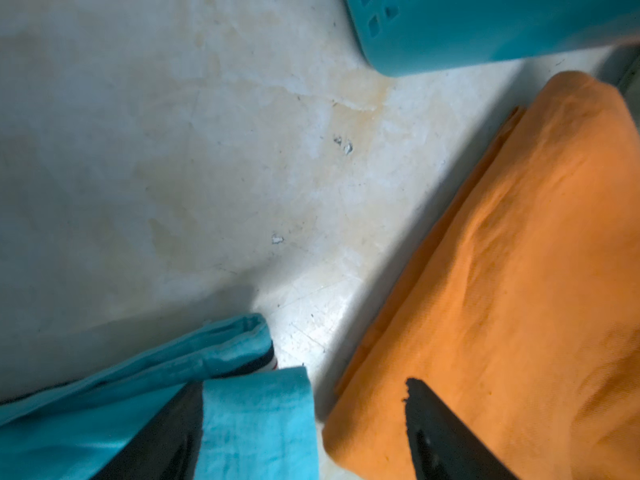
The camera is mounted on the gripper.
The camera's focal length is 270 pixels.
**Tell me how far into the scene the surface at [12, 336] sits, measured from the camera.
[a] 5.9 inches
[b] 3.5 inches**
b

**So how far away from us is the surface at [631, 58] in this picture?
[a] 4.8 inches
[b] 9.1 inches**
b

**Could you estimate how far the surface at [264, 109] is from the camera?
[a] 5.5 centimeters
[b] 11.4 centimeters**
b

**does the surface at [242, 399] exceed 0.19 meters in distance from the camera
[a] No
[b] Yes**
a

